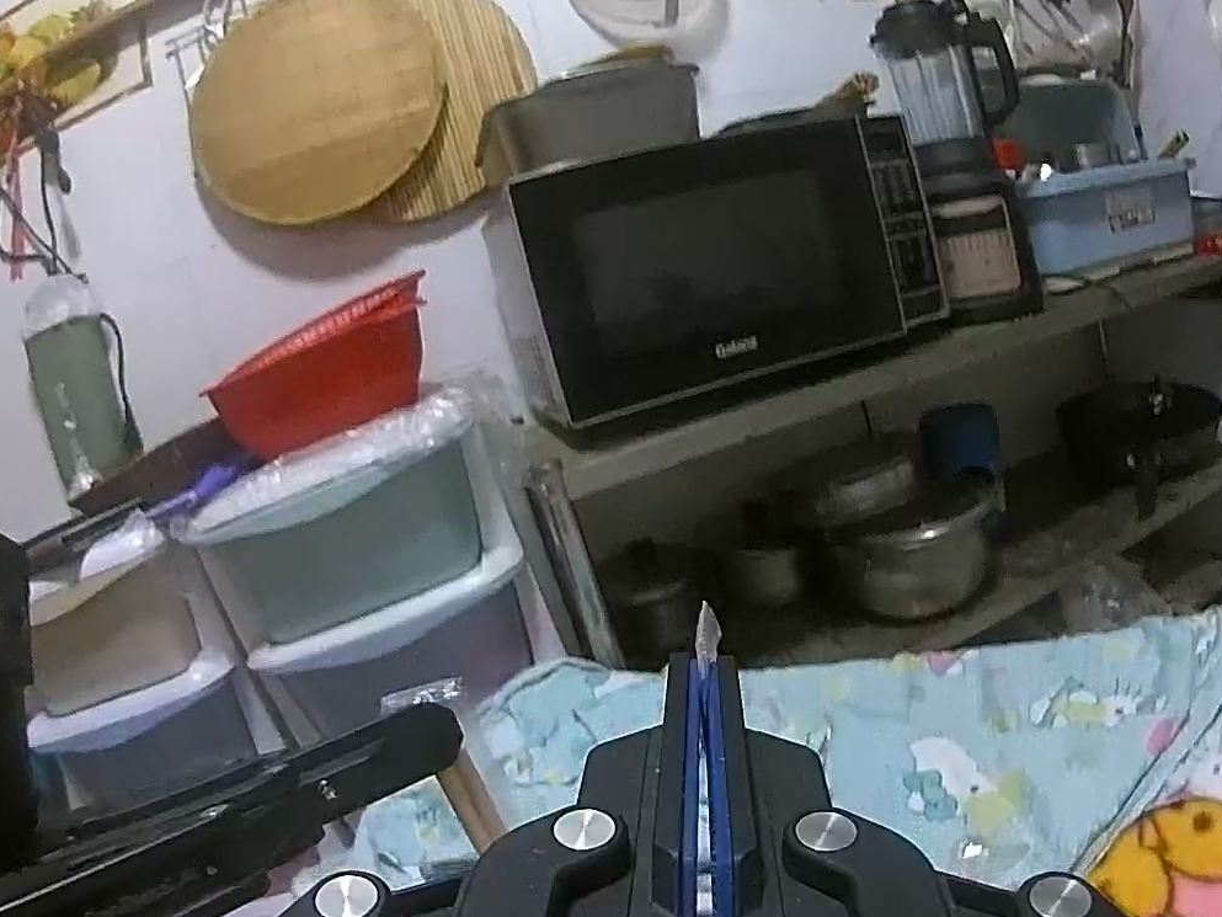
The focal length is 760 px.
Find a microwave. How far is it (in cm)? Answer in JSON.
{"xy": [689, 271], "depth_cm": 73.3}
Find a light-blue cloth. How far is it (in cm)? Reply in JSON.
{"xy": [1010, 764], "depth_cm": 43.5}
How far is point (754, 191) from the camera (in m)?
0.73
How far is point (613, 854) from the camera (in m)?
0.08
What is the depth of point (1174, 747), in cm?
40.8
